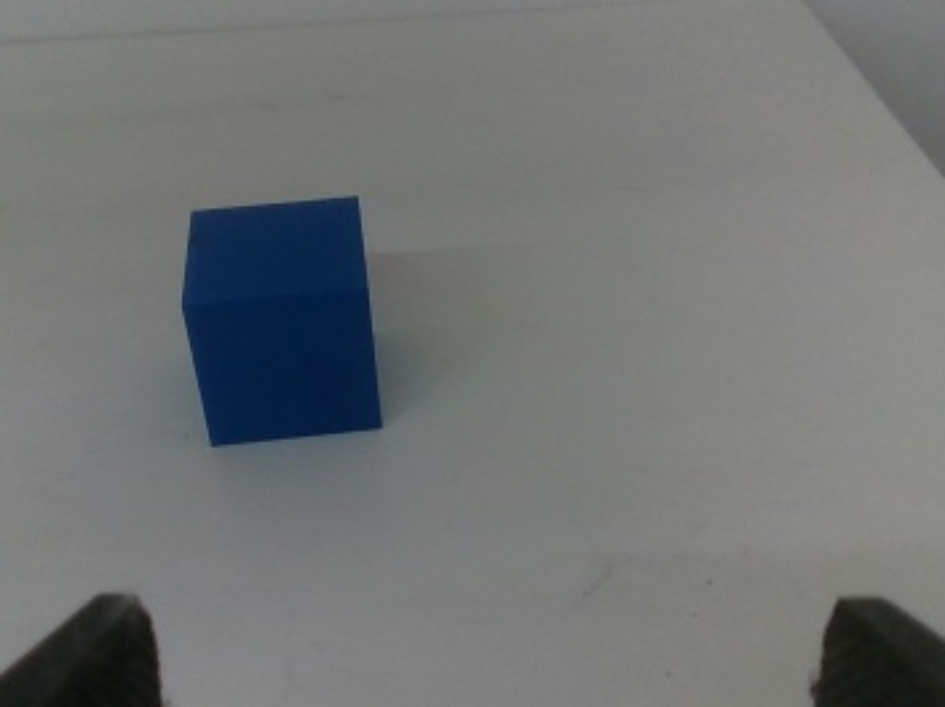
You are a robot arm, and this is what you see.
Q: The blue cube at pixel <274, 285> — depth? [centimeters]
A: 32.8 centimeters.
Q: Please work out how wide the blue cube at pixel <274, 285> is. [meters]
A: Around 0.050 meters, I'd say.
